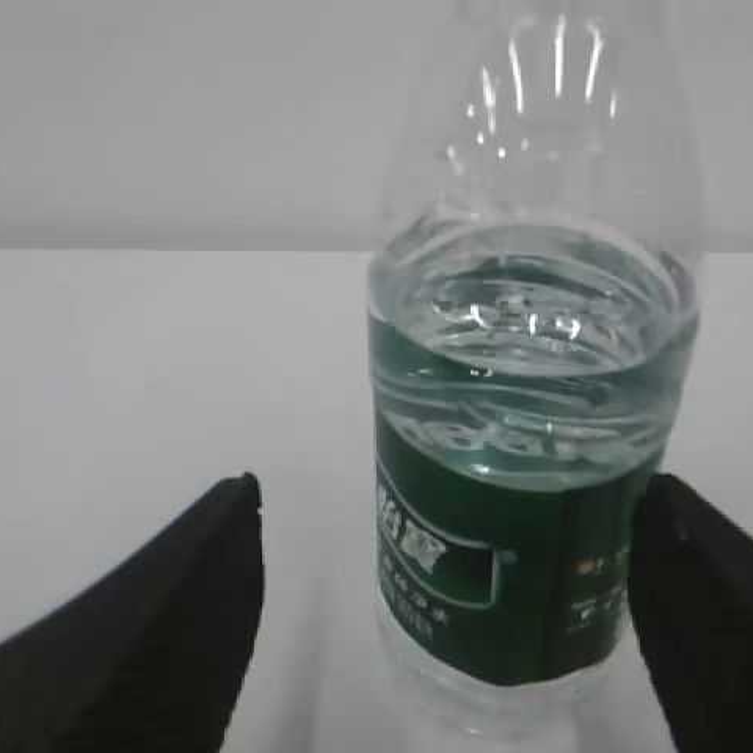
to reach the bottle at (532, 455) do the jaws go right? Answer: Yes
